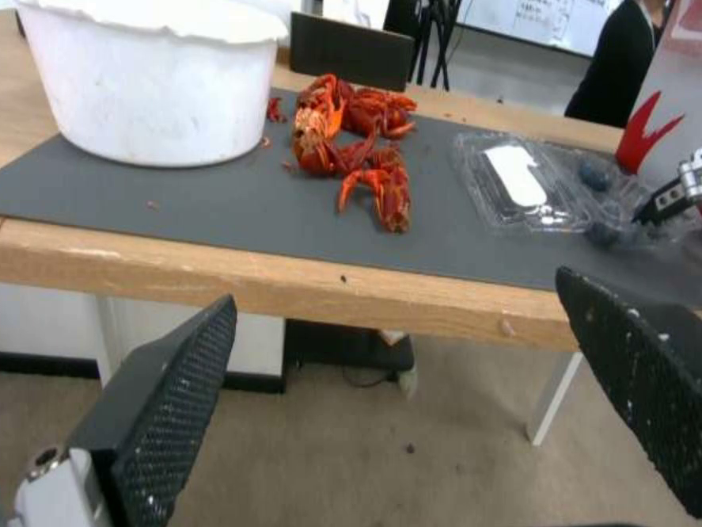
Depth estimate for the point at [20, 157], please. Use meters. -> 0.304 m
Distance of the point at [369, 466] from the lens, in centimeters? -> 107.9 cm
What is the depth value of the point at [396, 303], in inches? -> 10.2 in
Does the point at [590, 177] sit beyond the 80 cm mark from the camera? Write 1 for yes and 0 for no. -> 0
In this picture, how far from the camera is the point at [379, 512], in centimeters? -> 99.5 cm
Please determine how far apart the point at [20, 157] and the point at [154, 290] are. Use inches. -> 6.4 in
